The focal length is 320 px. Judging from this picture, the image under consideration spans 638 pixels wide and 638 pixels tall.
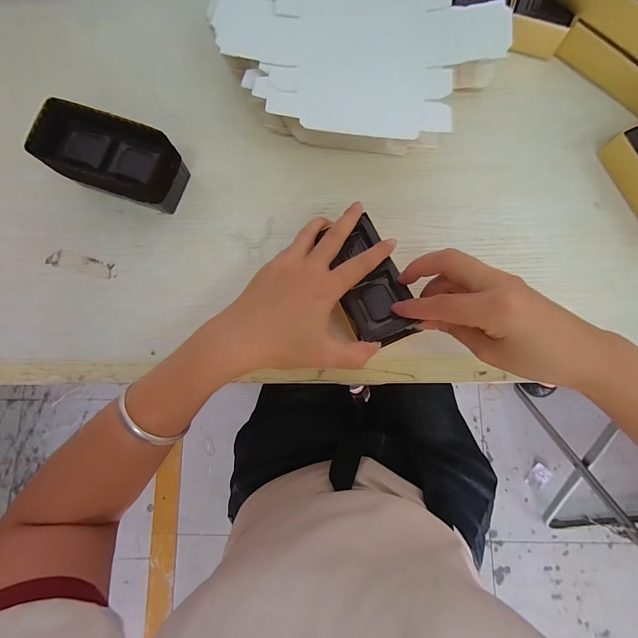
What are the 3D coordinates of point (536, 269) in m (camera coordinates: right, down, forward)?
(0.204, -0.046, 0.302)

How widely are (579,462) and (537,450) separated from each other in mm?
257

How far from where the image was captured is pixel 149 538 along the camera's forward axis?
963mm

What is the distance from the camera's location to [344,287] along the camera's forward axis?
0.24 m

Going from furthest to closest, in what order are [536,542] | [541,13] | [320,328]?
[536,542], [541,13], [320,328]

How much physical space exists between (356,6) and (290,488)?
1.645 ft

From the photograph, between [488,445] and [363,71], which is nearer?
[363,71]

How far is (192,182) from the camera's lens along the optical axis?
329mm

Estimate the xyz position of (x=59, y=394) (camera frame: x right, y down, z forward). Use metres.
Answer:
(-0.839, 0.244, 1.042)

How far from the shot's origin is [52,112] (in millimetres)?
284

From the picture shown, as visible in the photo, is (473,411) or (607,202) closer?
(607,202)

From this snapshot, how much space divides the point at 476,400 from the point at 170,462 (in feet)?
3.10

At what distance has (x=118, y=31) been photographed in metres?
0.37

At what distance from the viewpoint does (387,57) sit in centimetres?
28.8

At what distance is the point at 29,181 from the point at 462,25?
43.5 centimetres

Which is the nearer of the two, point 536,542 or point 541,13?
point 541,13

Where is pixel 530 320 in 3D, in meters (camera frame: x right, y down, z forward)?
(0.122, 0.001, 0.185)

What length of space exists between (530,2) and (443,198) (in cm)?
20.4

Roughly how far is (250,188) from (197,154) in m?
0.07

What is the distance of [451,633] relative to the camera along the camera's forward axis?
0.606ft

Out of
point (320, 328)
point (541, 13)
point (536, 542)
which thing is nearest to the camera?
point (320, 328)

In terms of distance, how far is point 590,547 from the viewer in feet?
2.96

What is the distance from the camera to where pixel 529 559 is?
900 mm
